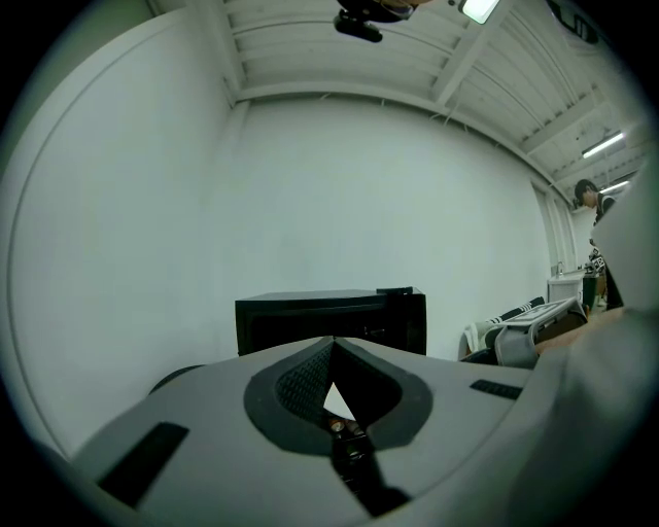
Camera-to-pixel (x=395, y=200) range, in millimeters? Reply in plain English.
Pixel (x=395, y=200) lies at roughly 957 mm from the camera.
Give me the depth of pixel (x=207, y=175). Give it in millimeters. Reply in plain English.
Measured from the camera, pixel (x=207, y=175) is 824 mm away.
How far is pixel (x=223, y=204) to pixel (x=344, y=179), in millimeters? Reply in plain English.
Pixel (x=223, y=204) and pixel (x=344, y=179) are 790 mm apart.
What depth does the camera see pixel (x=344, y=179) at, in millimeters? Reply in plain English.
From where the picture was taken, pixel (x=344, y=179) is about 940 mm away.
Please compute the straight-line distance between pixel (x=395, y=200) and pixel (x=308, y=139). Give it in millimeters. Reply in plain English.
The Euclidean distance from pixel (x=395, y=200) to pixel (x=308, y=139) measures 772 mm.
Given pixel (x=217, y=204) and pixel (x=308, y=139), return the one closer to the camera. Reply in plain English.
Of pixel (x=217, y=204) and pixel (x=308, y=139), nearest the camera position is pixel (x=217, y=204).
